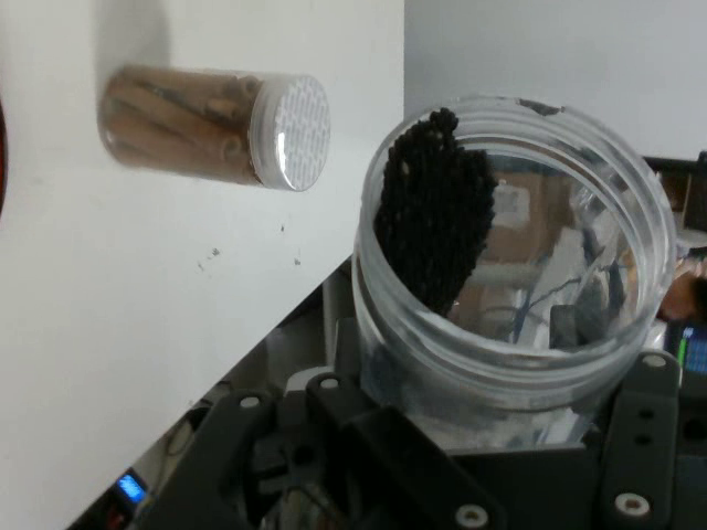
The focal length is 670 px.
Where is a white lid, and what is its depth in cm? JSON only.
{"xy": [291, 122], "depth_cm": 35.5}
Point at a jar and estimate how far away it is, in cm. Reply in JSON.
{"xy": [244, 127], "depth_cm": 35.0}
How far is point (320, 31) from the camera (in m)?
0.61
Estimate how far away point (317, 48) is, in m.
0.61
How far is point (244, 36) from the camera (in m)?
0.50
